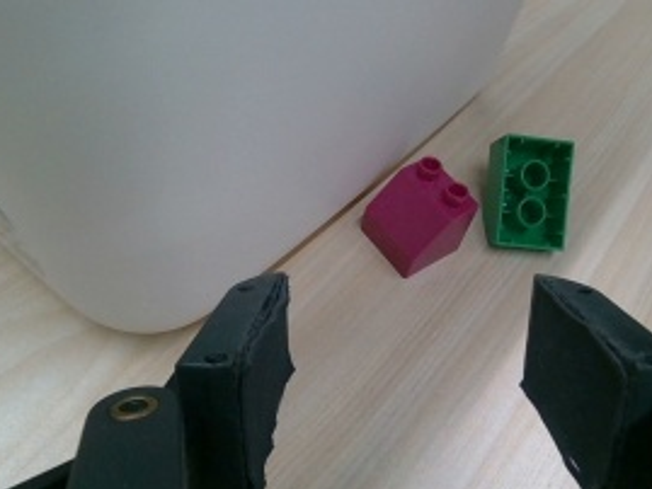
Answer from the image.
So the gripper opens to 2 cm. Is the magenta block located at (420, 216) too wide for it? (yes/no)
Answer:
Yes.
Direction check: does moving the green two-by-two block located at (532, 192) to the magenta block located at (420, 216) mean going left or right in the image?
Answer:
Left.
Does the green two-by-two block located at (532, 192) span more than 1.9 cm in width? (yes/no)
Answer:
Yes.
